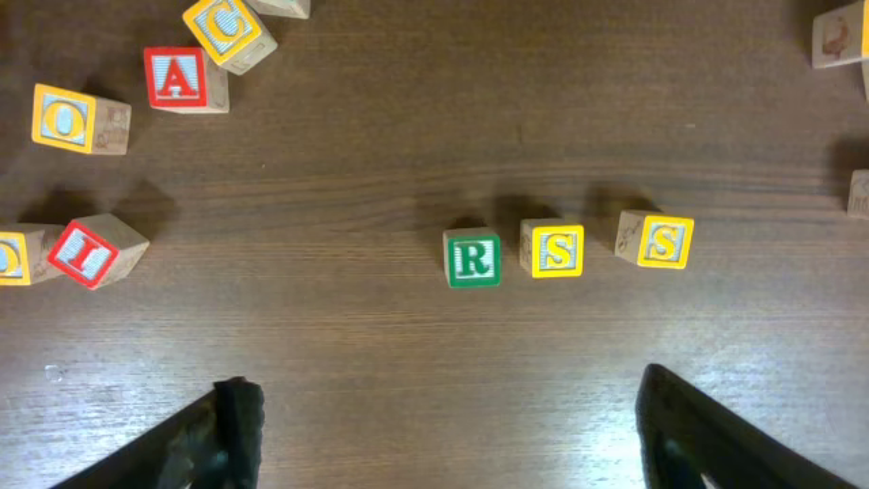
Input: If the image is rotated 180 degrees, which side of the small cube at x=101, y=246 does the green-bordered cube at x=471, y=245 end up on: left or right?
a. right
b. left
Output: b
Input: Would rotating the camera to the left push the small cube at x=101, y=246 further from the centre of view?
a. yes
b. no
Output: b
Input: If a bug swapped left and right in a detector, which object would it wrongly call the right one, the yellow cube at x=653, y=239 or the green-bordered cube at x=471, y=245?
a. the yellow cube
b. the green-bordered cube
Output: b
